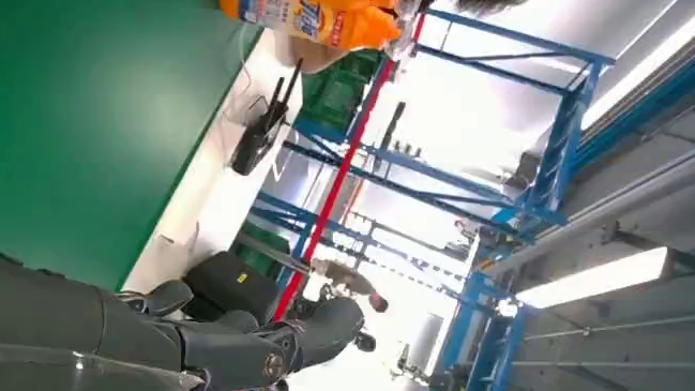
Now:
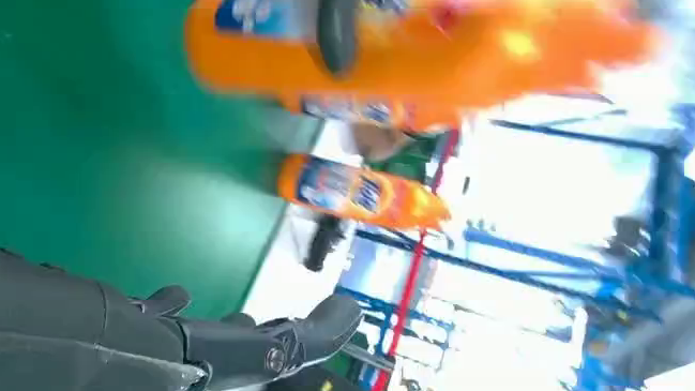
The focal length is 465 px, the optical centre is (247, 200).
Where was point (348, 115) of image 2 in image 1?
[282, 24]
